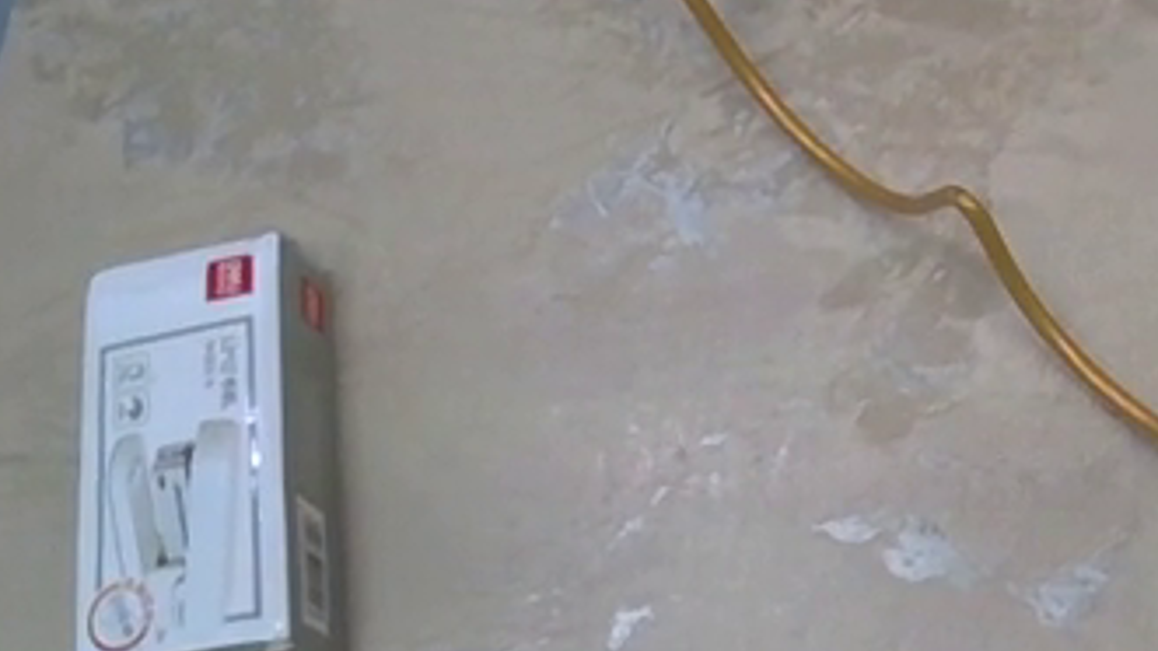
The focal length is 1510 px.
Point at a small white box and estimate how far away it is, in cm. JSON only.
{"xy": [204, 470], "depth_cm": 36.2}
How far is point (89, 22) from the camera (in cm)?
46.3
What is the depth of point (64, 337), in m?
0.42
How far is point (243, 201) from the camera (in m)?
0.43
